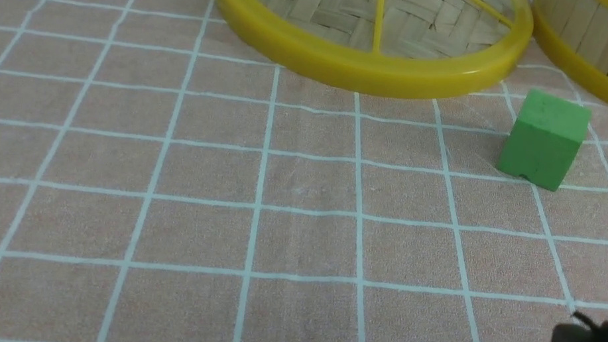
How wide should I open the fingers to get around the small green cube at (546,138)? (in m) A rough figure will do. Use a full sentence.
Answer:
To fit around the small green cube at (546,138), the fingers should spread 0.03 m.
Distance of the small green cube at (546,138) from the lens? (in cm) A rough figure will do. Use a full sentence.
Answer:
The small green cube at (546,138) appears at a camera distance of 30 cm.
